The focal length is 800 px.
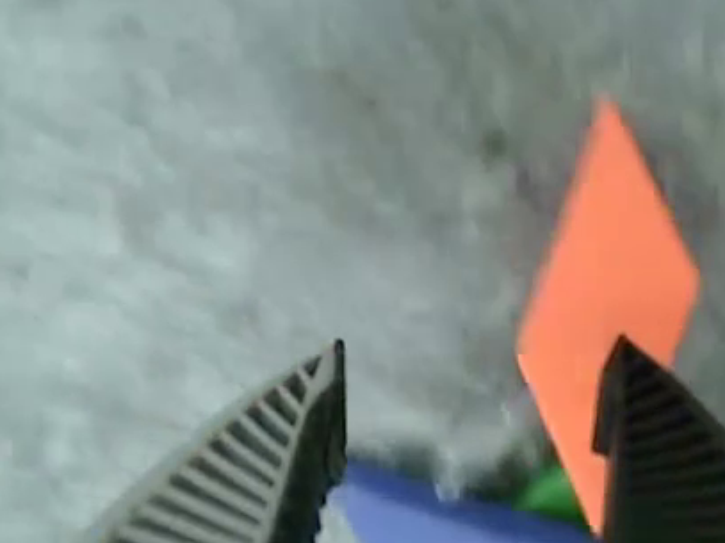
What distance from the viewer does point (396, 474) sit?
0.17m

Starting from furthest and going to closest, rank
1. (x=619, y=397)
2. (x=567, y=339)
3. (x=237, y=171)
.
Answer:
(x=237, y=171) > (x=567, y=339) > (x=619, y=397)

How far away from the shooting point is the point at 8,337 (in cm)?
18.2

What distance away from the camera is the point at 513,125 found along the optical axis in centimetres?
15.1

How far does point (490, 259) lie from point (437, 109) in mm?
31

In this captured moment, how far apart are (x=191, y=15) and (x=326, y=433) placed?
0.297 ft

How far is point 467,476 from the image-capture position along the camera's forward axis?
0.17 metres

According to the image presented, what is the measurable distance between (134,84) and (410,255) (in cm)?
6.5

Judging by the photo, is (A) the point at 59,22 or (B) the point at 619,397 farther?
(A) the point at 59,22

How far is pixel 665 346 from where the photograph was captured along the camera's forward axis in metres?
0.14

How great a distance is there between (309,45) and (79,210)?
6.0 cm

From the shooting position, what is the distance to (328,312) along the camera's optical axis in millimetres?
166

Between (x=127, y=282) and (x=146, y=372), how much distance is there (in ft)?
0.07

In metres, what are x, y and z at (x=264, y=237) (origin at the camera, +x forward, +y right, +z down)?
(0.165, -0.020, -0.007)

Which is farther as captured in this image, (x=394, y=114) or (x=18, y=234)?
(x=18, y=234)

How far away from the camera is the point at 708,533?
0.08 m

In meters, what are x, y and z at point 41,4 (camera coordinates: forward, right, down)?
(0.165, -0.064, -0.053)

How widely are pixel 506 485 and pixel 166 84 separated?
106mm

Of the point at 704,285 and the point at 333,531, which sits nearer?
the point at 704,285

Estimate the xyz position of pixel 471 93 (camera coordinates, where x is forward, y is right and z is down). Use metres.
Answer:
(0.151, 0.021, -0.034)

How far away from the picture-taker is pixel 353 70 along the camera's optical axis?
155 millimetres

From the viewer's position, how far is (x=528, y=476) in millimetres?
164

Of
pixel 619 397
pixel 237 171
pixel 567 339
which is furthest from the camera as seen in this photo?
pixel 237 171
